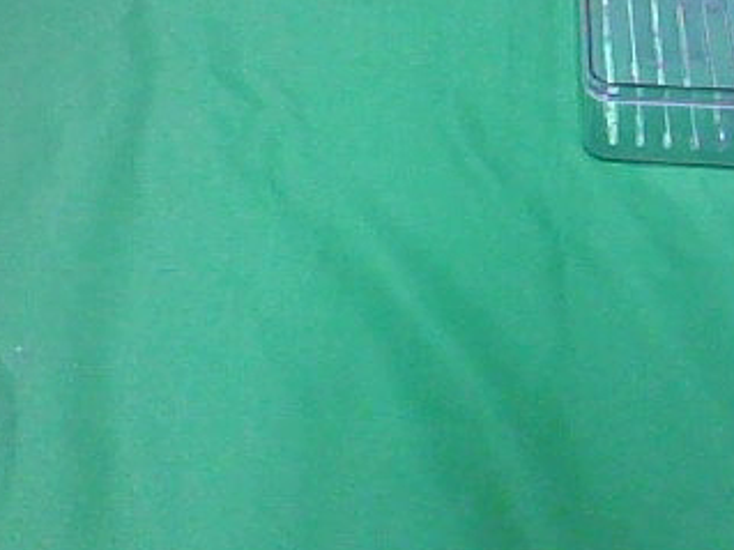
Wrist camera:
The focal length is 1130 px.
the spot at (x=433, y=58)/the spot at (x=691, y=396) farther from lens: The spot at (x=433, y=58)
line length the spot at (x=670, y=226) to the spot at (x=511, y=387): 9.4 centimeters
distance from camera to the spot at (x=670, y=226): 43.5 centimeters
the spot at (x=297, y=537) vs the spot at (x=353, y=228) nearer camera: The spot at (x=297, y=537)
